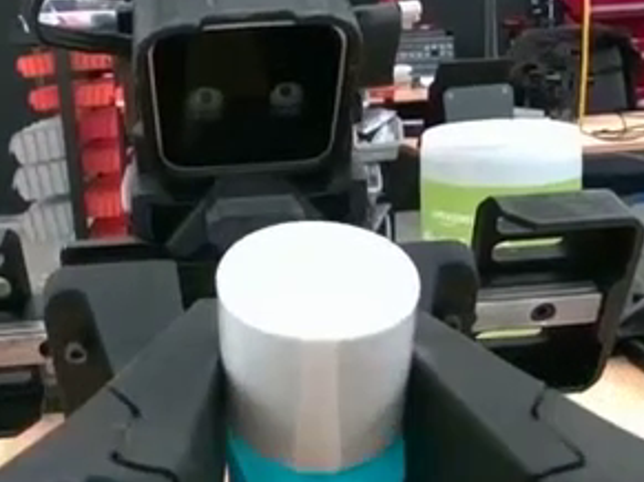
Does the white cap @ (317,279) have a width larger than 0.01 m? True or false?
true
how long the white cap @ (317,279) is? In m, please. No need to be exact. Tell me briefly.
It's 0.03 m long.
